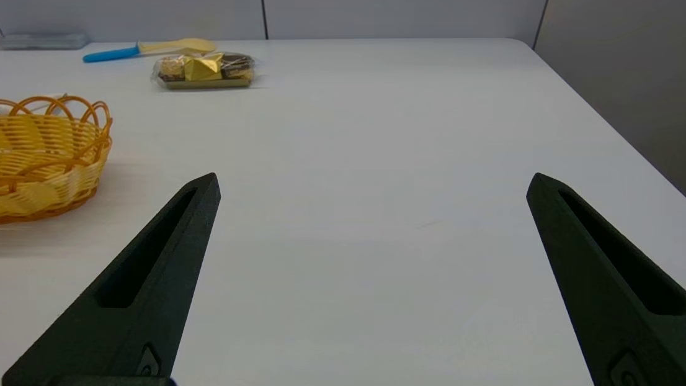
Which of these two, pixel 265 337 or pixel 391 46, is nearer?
pixel 265 337

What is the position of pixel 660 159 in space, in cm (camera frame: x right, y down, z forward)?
(64.0, -6.7, 81.5)

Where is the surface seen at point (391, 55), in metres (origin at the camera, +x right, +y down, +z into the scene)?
(0.078, -0.222, 0.656)

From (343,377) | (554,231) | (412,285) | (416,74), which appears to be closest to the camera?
(554,231)

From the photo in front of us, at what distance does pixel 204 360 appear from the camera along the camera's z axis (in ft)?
0.815

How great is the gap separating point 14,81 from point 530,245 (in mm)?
706

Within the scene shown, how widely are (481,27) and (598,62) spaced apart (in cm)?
21.6

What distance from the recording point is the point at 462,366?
0.248 metres

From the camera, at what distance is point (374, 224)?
34.1 centimetres

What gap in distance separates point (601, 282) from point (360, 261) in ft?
0.747

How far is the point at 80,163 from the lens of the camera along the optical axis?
12.76 inches

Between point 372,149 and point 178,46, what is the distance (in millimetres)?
444

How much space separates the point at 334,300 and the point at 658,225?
28.7 centimetres

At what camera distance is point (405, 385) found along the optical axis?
239mm

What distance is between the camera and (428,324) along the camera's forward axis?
271mm

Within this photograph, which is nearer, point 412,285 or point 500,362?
point 500,362

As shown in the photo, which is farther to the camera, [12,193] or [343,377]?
[12,193]

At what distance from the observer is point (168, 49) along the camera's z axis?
0.669 meters

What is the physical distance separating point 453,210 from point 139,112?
399mm

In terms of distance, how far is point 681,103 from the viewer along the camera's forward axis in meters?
0.743

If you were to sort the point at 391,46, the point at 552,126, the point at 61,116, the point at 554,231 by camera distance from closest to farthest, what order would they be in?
1. the point at 554,231
2. the point at 61,116
3. the point at 552,126
4. the point at 391,46

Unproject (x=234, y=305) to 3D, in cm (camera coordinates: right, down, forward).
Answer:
(-7.7, 7.9, 27.9)

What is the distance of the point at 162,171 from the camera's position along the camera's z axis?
399mm
